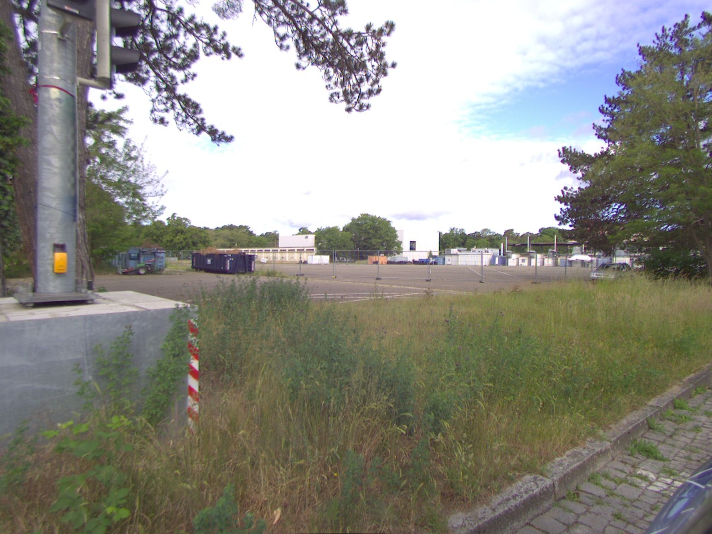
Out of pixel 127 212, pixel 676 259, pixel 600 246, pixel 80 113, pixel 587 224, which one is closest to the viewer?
pixel 80 113

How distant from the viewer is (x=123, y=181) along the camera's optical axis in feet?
83.1

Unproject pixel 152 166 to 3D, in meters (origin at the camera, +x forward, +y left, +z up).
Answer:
(27.21, 12.70, 6.06)

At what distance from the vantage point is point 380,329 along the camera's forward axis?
719 centimetres

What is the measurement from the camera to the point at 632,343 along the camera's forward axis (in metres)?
6.44

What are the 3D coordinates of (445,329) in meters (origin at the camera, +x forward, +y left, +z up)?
(7.39, -1.48, -1.00)

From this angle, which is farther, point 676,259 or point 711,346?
point 676,259

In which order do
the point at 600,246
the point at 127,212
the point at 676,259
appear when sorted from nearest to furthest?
1. the point at 127,212
2. the point at 676,259
3. the point at 600,246

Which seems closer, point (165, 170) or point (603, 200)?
point (165, 170)

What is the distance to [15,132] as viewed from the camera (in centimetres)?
599

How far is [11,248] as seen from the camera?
5349 mm

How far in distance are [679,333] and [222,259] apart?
30.6 metres

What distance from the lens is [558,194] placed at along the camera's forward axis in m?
34.8

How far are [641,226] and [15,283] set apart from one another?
29301 mm

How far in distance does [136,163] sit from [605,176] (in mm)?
30397

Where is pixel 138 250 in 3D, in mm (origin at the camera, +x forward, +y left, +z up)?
(29203, 14617, 1081)

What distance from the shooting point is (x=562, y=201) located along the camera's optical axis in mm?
34873

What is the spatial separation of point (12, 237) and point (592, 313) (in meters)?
9.72

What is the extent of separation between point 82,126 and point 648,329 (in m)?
8.30

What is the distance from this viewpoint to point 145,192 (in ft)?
91.0

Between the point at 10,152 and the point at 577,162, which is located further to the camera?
the point at 577,162

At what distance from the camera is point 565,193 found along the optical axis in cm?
3442

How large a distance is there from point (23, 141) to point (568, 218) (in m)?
36.9
